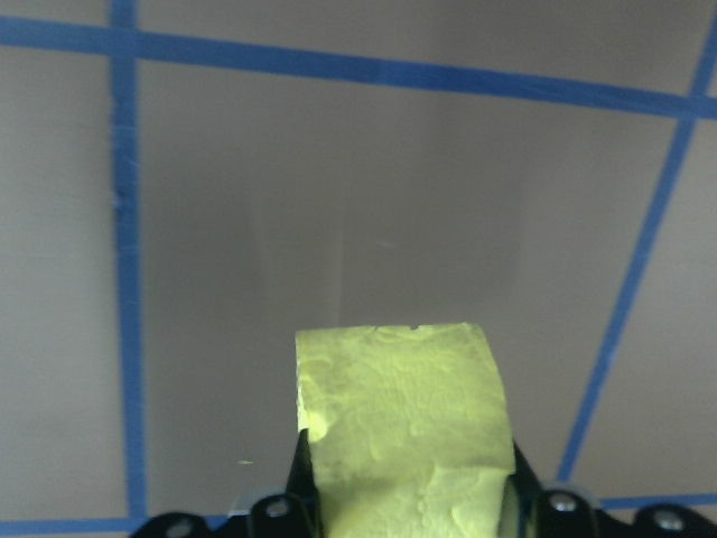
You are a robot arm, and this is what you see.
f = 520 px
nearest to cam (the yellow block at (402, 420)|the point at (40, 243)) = the yellow block at (402, 420)
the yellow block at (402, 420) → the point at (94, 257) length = 16cm
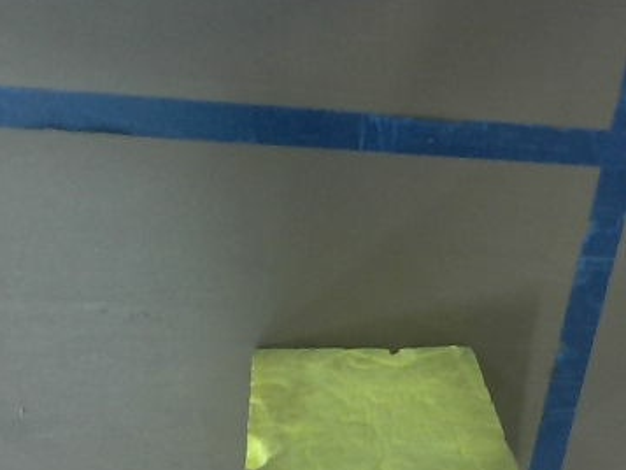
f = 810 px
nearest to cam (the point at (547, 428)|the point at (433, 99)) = the point at (433, 99)
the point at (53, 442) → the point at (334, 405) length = 9cm
